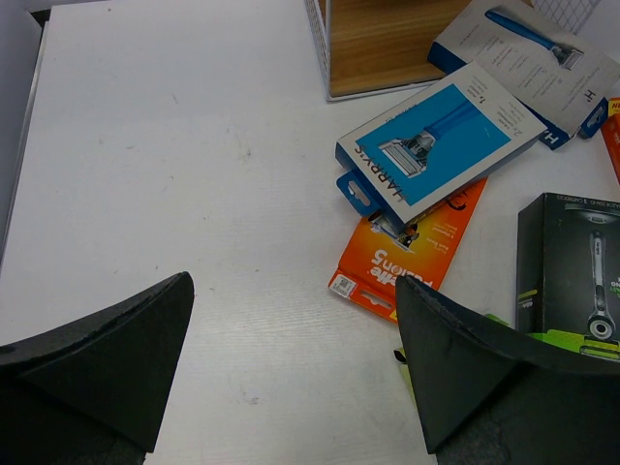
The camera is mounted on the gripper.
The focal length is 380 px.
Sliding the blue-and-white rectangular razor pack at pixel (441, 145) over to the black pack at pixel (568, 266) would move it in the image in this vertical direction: down.
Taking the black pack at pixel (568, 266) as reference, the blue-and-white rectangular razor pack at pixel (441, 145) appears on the left side in the photo.
